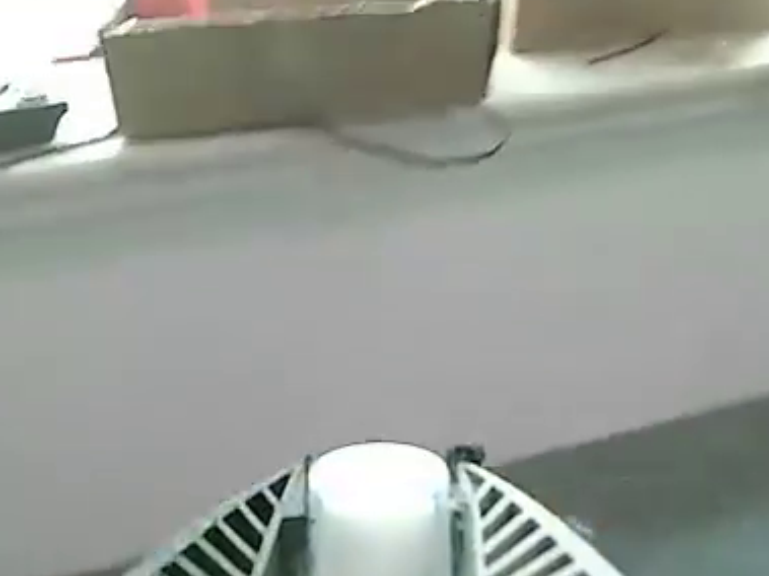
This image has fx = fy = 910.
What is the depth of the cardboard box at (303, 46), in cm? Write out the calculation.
True size ~ 17.6 cm
Edges: (109, 72), (497, 21)
Apparent size = sqrt((497 - 109)**2 + (72 - 21)**2) = 391 px
Depth = focal length * true size / apparent size = 910 * 17.6 / 391 = 41.0 cm
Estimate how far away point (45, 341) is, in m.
0.498
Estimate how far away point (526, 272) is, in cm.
57.2
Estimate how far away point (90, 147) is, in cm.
43.3
